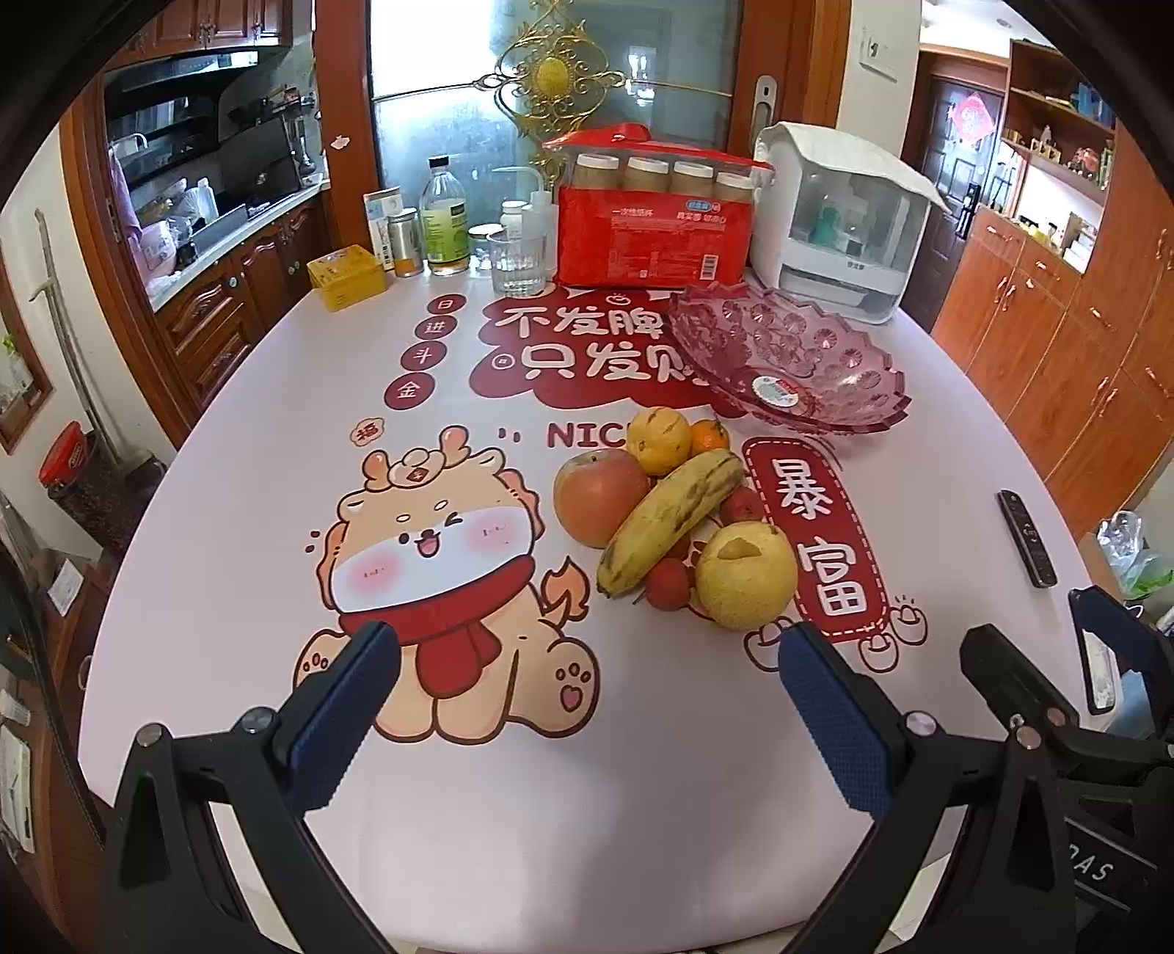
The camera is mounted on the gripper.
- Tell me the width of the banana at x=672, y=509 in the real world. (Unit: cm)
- 3.7 cm
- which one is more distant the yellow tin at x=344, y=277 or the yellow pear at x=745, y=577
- The yellow tin
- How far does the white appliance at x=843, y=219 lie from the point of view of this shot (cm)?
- 49.7 cm
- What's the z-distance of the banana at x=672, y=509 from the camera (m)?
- 0.279 m
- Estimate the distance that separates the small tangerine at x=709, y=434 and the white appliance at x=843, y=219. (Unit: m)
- 0.478 m
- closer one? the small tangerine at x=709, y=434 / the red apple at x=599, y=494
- The red apple
